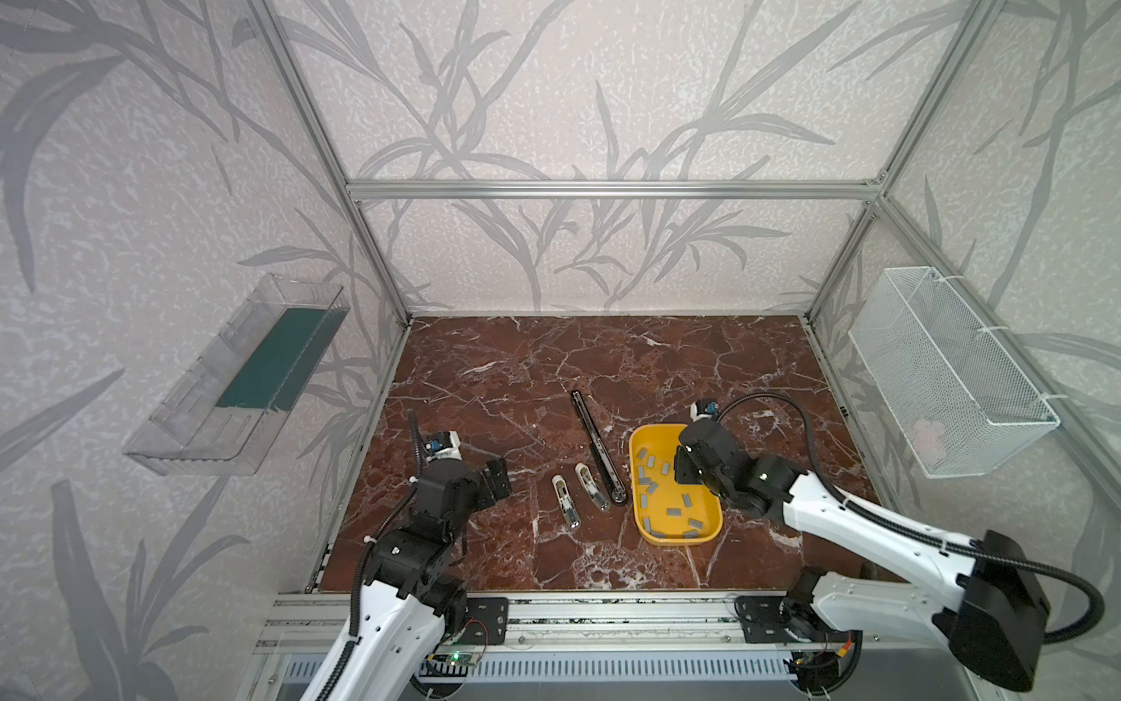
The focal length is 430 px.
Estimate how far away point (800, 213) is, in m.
1.046
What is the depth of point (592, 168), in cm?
95.3
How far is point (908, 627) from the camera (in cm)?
51.9
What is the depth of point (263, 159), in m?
0.751
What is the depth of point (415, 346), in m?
1.168
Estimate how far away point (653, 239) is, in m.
1.098
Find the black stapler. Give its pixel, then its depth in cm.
(605, 464), 91.7 cm
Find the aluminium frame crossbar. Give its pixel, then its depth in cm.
(823, 189), 97.0 cm
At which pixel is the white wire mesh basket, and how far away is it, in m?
(950, 416), 0.787 m
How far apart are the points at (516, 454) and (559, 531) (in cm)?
19.7
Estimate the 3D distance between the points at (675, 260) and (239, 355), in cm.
95.4
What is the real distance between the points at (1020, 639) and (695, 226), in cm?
89.6
